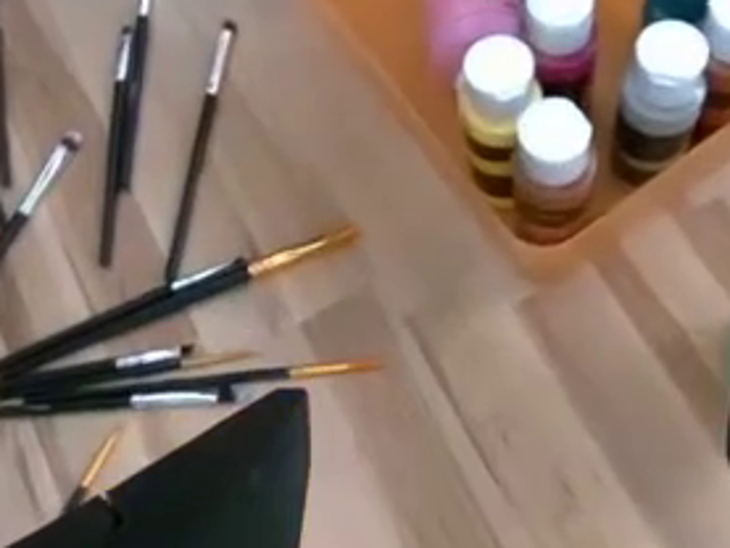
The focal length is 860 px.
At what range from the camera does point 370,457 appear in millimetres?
384

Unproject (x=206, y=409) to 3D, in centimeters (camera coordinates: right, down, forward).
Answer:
(-7.2, 6.3, 40.7)

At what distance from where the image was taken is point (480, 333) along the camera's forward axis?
393 millimetres

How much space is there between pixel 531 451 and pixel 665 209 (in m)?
0.132

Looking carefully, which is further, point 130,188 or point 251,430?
point 130,188

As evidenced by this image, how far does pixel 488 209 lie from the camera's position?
1.236 ft

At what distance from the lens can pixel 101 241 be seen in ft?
1.458

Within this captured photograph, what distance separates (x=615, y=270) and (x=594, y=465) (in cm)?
9.1

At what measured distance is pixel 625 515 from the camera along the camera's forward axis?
354 mm

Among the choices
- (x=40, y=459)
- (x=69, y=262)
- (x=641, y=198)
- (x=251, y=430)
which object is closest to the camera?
(x=251, y=430)

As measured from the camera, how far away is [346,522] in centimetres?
37.7

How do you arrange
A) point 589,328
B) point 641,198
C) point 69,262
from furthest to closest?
point 69,262
point 589,328
point 641,198

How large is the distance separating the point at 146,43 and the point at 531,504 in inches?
12.60

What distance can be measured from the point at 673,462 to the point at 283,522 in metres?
0.304

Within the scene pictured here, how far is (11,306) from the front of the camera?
1.457 feet

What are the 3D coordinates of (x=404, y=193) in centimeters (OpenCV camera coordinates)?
(2.1, -4.0, 42.4)

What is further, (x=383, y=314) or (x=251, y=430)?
(x=383, y=314)

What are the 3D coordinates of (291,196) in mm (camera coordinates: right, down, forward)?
(-35, -39, 436)

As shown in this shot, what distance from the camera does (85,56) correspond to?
0.489 m

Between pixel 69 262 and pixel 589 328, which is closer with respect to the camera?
pixel 589 328

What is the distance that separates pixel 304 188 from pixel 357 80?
0.066 metres

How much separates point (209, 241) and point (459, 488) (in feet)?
0.569

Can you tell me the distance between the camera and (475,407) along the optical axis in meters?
0.382
